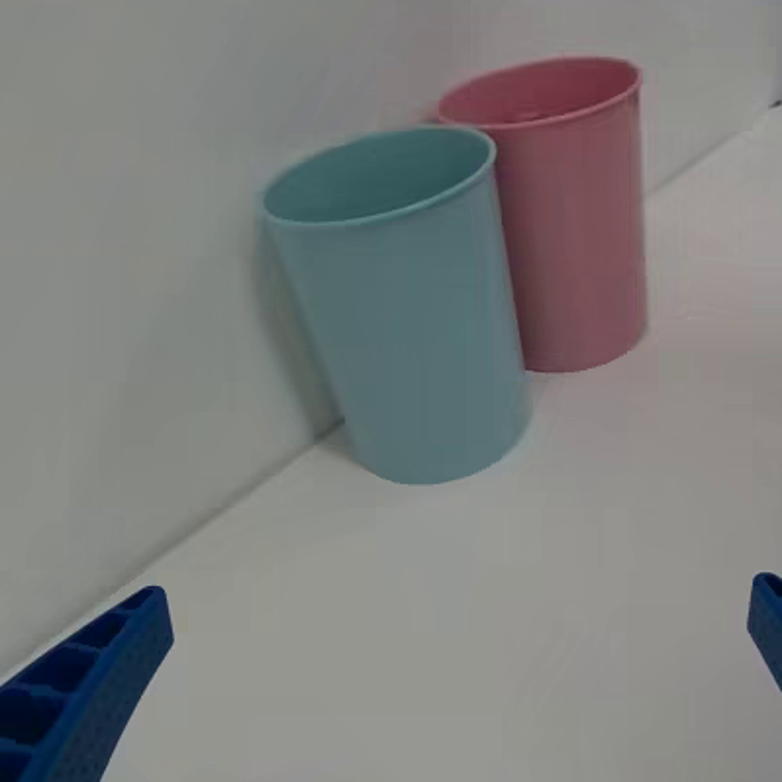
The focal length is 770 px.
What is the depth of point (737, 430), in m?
0.561
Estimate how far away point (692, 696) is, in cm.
40.3
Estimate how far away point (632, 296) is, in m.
0.656
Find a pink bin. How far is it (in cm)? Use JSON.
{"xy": [557, 216], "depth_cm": 58.1}
